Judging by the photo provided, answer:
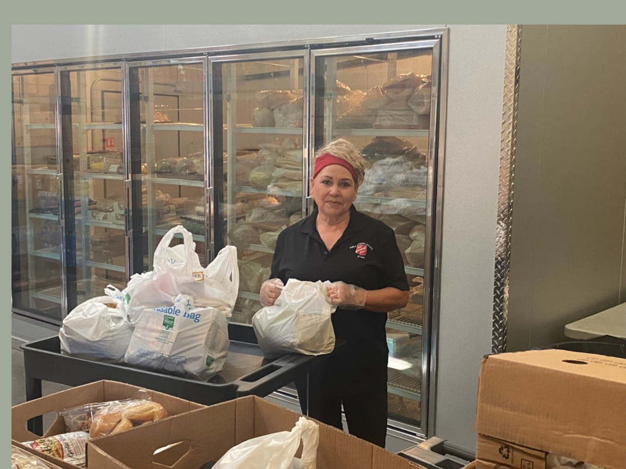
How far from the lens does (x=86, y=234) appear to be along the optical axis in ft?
7.88

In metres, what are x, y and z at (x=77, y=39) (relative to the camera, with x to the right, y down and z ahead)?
(-0.72, -0.60, 2.14)

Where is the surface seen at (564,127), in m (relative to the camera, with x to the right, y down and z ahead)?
(0.76, -0.33, 2.10)

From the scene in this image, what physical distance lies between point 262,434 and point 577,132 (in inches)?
50.0

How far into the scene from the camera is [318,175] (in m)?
2.27

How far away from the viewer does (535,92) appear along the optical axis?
213 cm

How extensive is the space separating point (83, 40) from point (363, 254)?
1.09m

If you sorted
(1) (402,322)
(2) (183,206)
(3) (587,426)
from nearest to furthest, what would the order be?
(3) (587,426), (1) (402,322), (2) (183,206)

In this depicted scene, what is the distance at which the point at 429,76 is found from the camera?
7.77 feet

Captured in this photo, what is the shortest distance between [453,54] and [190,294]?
3.78ft

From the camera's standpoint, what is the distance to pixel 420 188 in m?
2.47

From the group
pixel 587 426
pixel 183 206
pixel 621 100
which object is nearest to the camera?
pixel 587 426

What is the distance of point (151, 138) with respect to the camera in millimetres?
2676

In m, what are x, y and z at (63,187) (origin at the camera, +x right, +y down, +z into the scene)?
(-0.84, -0.16, 2.35)

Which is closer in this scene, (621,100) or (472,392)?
(621,100)

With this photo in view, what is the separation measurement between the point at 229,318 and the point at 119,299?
34 centimetres

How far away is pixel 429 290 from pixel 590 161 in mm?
679

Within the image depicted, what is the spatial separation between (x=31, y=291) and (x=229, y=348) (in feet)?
2.22

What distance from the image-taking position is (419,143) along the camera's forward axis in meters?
2.47

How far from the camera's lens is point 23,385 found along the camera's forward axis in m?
2.04

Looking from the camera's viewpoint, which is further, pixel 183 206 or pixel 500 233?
pixel 183 206

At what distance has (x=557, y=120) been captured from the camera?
6.91 feet

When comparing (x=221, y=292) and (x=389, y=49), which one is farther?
(x=389, y=49)
